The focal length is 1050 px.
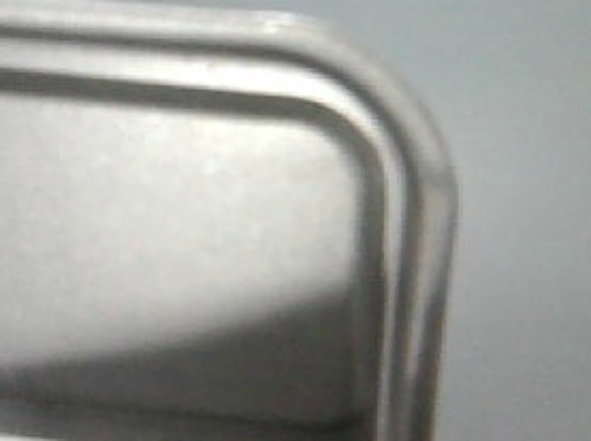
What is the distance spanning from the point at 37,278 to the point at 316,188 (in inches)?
1.47

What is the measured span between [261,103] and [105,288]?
0.03 m

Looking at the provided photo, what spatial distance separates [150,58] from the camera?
0.375ft

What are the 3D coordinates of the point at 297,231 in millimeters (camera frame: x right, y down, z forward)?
(0, 1, 118)

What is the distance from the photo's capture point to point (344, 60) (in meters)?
0.11

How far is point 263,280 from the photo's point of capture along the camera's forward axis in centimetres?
12.1

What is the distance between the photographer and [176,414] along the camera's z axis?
0.13m

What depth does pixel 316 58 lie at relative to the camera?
11.0 centimetres

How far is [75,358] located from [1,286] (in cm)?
1.2

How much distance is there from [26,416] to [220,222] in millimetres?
36

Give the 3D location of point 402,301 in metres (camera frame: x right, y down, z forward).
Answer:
(0.012, 0.009, 0.116)

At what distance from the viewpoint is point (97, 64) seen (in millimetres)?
116

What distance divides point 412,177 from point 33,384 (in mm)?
55

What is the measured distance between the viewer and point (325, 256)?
11.9 centimetres

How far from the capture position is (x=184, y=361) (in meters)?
0.13

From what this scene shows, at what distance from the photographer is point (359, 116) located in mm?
113

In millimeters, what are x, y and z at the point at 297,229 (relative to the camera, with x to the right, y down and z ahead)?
(0, 1, 118)
